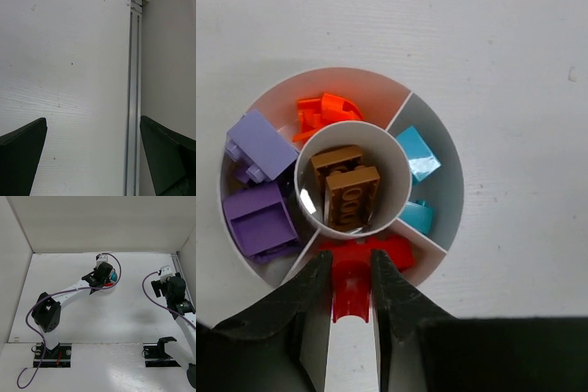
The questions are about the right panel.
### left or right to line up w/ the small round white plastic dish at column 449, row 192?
Right

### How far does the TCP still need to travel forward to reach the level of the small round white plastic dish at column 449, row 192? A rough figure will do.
0.08 meters

